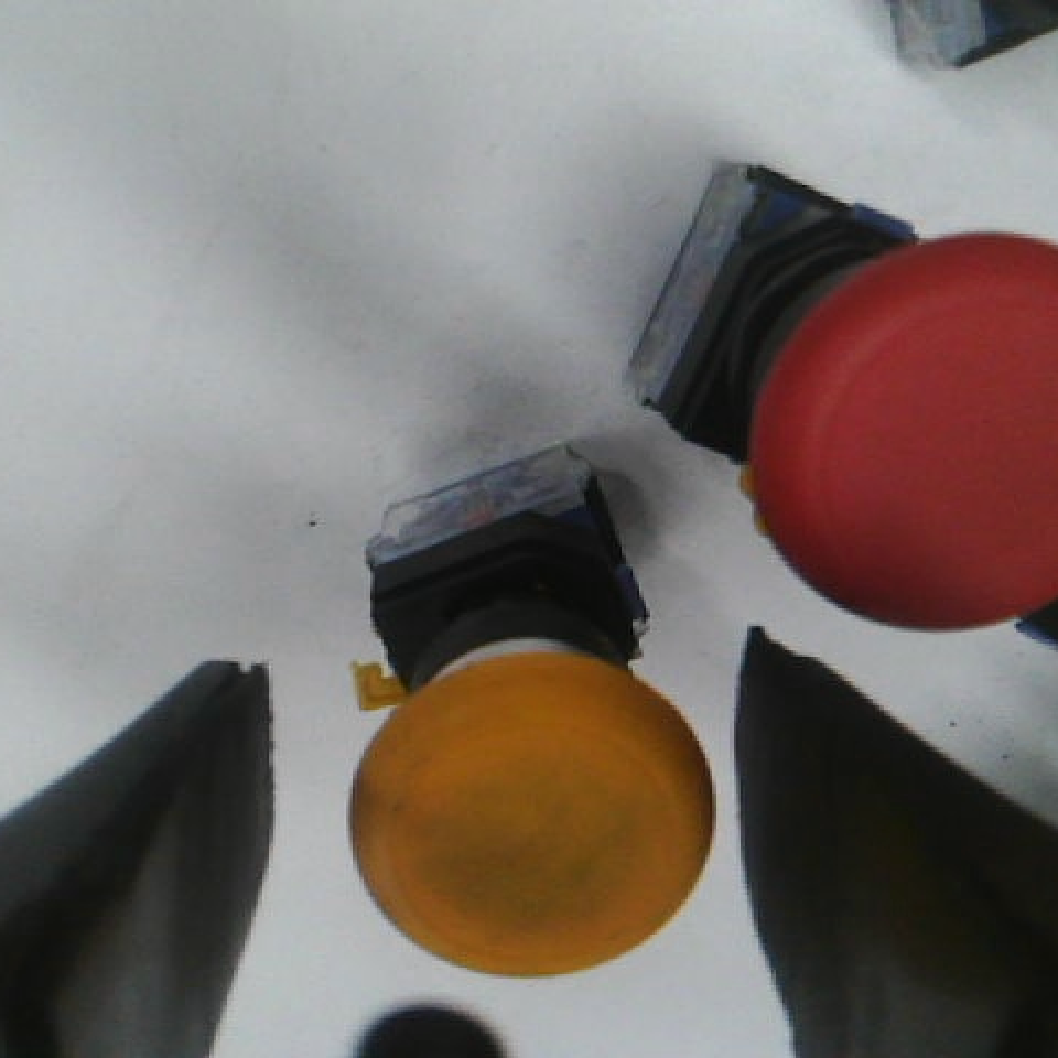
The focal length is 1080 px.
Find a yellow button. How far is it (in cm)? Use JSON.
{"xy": [534, 794], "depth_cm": 10.9}
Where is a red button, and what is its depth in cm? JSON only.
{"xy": [959, 424], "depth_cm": 9.8}
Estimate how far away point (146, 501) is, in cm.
17.6
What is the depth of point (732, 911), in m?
0.207
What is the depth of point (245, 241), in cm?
16.3
